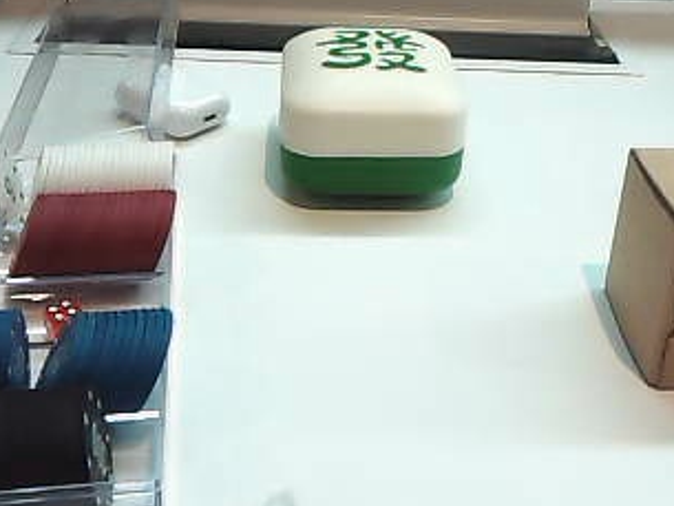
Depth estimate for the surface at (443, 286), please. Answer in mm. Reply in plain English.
The depth is 419 mm.
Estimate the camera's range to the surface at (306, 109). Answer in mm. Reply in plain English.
Estimated at 443 mm.
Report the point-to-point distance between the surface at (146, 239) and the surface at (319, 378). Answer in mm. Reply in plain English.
85 mm or so.
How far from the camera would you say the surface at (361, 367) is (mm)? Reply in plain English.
Estimated at 374 mm.
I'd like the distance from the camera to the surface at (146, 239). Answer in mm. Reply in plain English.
Roughly 387 mm.
